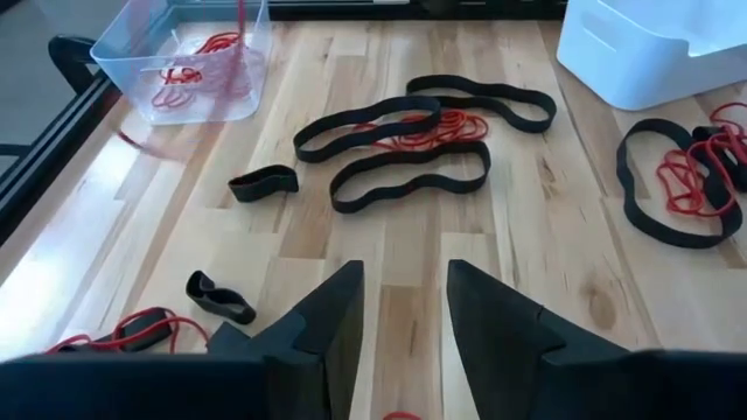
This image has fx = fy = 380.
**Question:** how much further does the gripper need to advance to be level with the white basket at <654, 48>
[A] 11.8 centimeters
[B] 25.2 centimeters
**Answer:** B

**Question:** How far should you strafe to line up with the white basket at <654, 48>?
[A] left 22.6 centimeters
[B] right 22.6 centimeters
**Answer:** B

